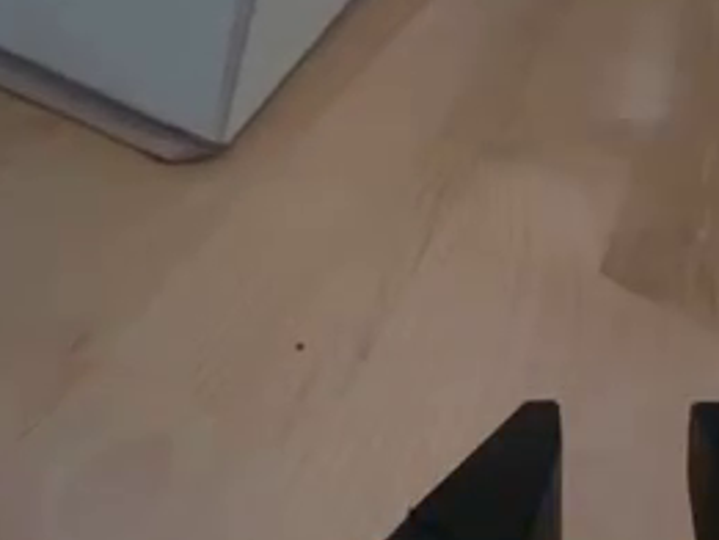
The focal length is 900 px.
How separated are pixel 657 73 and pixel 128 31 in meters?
0.20

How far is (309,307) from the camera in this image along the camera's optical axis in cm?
20.3

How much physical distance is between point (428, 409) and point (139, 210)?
0.08 meters

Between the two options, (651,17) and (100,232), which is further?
(651,17)

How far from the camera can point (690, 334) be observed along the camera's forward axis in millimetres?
230

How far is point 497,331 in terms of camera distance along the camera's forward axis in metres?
0.21

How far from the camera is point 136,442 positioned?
0.562ft

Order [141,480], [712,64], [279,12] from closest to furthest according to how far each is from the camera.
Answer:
[141,480], [279,12], [712,64]

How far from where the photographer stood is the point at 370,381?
0.19m

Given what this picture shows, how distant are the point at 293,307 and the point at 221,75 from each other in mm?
55

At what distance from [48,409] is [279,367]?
0.04m

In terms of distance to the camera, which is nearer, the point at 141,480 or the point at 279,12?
the point at 141,480

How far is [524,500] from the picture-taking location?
0.08 metres

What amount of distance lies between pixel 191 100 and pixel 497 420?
101 mm

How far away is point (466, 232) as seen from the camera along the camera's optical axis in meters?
0.23

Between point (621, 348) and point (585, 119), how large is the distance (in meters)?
0.10

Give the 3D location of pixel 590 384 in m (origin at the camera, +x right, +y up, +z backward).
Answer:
(0.056, -0.028, -0.209)

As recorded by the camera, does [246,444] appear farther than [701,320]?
No

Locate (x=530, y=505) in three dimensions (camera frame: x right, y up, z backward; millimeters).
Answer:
(15, -20, -75)

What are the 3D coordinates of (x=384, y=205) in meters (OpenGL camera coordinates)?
(0.007, 0.016, -0.232)

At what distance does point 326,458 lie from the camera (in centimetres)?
17.8

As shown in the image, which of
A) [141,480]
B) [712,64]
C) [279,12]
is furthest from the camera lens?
[712,64]

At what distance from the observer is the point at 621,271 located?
240 mm
